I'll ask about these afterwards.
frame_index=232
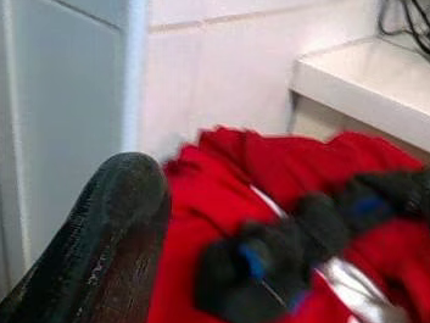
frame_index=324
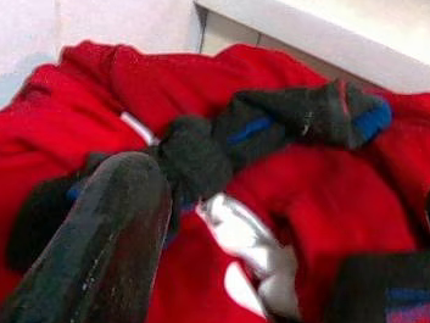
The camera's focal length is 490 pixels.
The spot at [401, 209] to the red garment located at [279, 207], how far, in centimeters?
around 5.8 cm
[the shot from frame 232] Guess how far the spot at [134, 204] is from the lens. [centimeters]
around 8.2 cm
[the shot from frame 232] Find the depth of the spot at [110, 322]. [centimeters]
around 6.9 cm
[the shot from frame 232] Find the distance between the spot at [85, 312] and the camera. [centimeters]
around 6.2 cm
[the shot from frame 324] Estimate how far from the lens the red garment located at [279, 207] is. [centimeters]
around 23.6 cm
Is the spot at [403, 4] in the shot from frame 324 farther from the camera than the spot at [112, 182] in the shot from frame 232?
yes
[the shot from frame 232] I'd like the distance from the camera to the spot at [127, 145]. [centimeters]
around 36.9 cm
